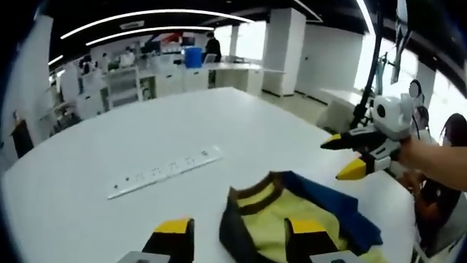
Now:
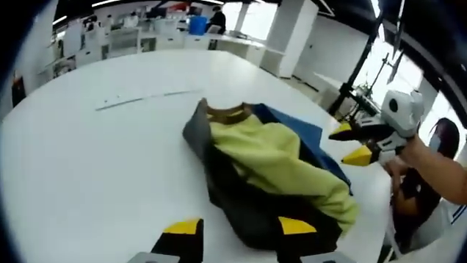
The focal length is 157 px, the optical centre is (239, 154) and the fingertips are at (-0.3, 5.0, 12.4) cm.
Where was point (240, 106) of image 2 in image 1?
[268, 178]
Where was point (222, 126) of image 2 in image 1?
[256, 215]
